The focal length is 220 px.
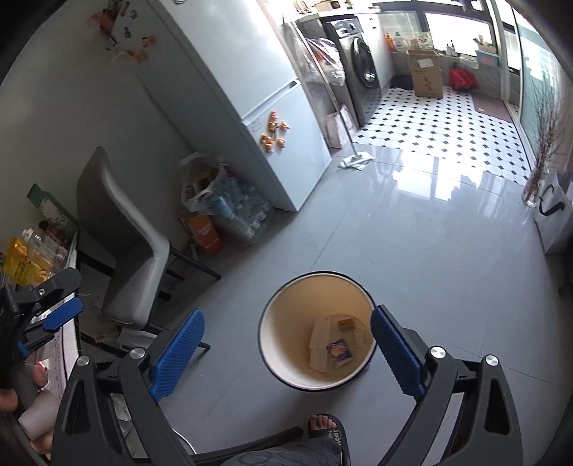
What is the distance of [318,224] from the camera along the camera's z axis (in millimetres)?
1069

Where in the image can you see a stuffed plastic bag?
(202,186)

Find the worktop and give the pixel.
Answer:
(59,353)

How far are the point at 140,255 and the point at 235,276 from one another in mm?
491

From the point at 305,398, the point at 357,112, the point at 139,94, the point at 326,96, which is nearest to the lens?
the point at 305,398

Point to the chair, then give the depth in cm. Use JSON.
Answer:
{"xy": [121, 247], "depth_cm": 87.4}

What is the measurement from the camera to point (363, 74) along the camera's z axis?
1.157 meters

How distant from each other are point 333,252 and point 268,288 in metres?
0.333

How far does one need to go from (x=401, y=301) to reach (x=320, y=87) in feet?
3.981

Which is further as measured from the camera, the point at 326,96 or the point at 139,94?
the point at 326,96

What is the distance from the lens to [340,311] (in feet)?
1.939

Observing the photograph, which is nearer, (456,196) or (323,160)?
(456,196)

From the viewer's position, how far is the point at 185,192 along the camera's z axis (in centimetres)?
102.7

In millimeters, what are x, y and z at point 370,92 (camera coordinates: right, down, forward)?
(665, -1209, 1331)

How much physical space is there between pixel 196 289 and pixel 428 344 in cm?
114.9

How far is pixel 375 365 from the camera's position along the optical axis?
2.075 ft

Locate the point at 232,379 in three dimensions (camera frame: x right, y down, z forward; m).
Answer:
(-0.231, 0.568, 0.796)

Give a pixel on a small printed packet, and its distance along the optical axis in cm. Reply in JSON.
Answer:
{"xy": [340, 352], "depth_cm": 54.8}

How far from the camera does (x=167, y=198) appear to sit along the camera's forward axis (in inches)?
43.42

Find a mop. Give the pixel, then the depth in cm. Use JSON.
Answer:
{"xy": [352, 157], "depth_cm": 122.9}

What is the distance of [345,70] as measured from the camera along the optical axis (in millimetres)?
1014

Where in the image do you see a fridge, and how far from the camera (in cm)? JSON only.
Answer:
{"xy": [250, 100], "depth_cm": 72.1}

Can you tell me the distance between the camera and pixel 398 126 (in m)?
1.267
